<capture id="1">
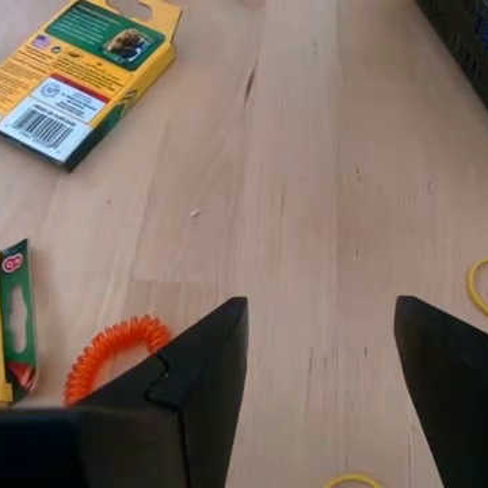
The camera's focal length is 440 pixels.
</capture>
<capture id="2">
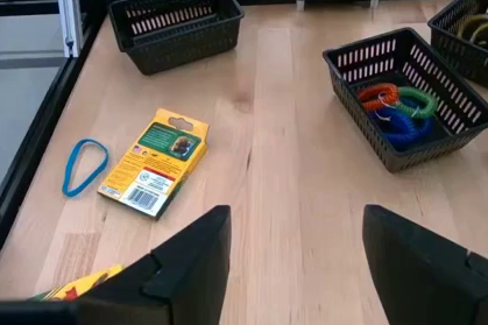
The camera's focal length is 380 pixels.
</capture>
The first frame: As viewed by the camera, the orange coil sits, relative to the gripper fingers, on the left.
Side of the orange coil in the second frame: right.
